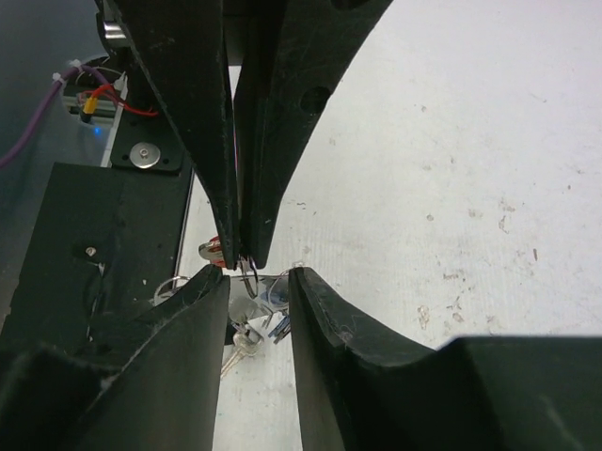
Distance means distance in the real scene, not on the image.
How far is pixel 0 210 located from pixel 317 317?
38.6cm

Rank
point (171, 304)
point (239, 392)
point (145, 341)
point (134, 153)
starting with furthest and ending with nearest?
point (134, 153), point (239, 392), point (171, 304), point (145, 341)

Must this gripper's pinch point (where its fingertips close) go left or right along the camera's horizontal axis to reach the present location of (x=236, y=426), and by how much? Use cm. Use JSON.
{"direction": "left", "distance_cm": 3.5}

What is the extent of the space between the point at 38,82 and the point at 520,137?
538 mm

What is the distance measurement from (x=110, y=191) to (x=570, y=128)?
0.516 metres

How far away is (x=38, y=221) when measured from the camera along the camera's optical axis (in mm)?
354

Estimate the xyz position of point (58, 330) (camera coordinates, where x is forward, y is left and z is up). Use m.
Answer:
(0.323, 0.202, -0.088)

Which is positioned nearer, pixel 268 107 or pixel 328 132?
pixel 268 107

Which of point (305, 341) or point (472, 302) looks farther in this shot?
point (472, 302)

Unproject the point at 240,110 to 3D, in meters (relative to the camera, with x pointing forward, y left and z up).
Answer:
(0.120, 0.018, 0.034)

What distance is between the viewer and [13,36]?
0.430m

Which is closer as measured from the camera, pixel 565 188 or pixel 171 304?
pixel 171 304

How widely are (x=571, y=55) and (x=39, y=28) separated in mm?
653

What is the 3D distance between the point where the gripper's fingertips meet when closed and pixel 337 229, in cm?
25.9

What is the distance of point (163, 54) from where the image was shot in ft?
0.272

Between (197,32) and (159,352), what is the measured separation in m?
0.062

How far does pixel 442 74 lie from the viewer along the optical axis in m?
0.504

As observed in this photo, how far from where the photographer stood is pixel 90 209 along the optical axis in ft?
1.200

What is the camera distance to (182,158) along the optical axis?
399mm

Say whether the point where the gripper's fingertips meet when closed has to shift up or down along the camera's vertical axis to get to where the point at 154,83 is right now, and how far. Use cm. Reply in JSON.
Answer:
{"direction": "up", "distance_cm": 5.0}

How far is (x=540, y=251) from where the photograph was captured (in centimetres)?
42.9

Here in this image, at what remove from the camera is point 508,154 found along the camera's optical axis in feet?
1.544

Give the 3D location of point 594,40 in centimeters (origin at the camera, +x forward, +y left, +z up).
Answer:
(56.7, -38.4, 24.3)

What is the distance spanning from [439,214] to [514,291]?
0.100 meters

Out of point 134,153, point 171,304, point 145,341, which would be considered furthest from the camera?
point 134,153

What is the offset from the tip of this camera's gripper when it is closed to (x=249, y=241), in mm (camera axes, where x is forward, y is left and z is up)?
(-2, 2, 12)

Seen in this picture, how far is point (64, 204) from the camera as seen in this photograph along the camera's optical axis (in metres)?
0.364
